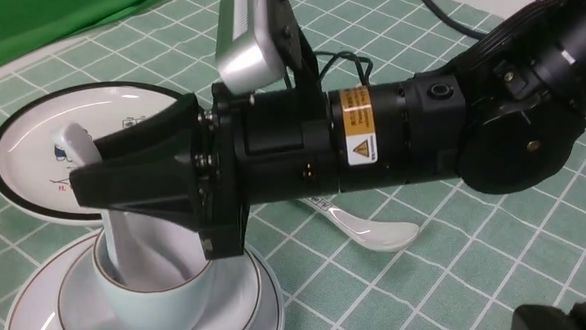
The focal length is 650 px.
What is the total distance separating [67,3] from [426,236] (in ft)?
1.549

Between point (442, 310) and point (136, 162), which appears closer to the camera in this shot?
point (136, 162)

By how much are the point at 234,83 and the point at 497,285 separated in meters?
0.303

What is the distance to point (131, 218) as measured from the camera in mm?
408

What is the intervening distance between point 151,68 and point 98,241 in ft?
1.150

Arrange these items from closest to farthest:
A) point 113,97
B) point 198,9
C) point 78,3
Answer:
point 113,97 < point 78,3 < point 198,9

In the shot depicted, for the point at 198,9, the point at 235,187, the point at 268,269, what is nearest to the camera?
the point at 235,187

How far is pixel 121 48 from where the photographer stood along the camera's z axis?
2.399 ft

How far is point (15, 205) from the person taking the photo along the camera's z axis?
19.99 inches

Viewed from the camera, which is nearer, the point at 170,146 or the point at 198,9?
the point at 170,146

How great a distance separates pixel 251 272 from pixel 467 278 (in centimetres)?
17.7

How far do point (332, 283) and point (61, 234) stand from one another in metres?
0.217

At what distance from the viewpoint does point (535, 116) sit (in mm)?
324

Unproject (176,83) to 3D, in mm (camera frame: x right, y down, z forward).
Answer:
(-122, -86, 689)

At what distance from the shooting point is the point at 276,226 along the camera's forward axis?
1.759ft

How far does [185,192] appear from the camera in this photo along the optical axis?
1.090 ft

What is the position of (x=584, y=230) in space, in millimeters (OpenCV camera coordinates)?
(251, 56, 552)

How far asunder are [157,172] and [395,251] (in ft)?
0.824

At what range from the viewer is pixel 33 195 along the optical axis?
1.749 feet

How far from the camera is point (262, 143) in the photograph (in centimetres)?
33.4

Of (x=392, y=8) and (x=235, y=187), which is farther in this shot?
(x=392, y=8)

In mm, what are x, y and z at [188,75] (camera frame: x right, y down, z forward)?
(-112, -96, 700)

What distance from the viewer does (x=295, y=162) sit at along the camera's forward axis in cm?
33.7
